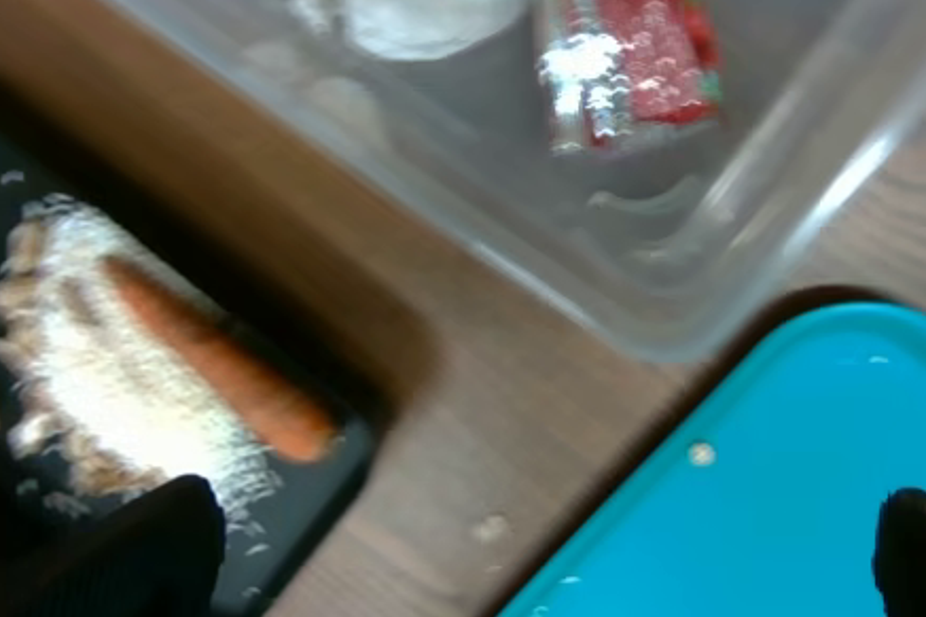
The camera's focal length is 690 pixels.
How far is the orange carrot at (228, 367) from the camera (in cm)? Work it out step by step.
True size: about 13.0 cm
Opposite edges: (105, 259), (325, 452)
Size in the image = sqrt((325 - 105)^2 + (452 - 259)^2) = 293 px
Depth = focal length * true size / size in the image = 690 * 13.0 / 293 = 30.6 cm
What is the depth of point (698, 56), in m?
0.22
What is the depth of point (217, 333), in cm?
29.1
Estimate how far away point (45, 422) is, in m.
0.32
